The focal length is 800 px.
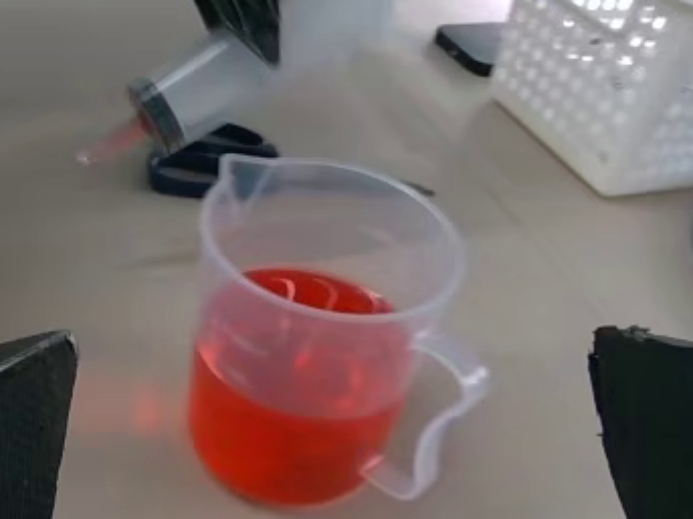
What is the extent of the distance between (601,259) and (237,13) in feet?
0.749

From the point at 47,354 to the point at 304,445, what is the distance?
180 millimetres

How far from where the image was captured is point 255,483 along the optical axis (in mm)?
269

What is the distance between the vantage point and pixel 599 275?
431 mm

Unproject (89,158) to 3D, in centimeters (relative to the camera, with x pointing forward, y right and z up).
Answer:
(40.2, -13.2, 5.2)

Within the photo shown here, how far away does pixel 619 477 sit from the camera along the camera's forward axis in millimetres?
96

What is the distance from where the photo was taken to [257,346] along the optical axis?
0.246 meters

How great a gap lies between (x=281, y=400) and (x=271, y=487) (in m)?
0.038

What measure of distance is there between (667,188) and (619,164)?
5.6 centimetres

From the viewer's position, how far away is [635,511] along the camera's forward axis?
0.092m

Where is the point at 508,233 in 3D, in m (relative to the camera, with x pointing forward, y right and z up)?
(0.446, 0.085, 0.013)

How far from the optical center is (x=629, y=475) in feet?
0.308

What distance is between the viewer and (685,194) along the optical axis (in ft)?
1.742

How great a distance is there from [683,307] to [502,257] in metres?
0.094

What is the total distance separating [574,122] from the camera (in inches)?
19.71

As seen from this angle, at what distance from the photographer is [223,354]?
256 millimetres

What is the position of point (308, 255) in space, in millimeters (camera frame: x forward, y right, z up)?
(302, -15, 1)
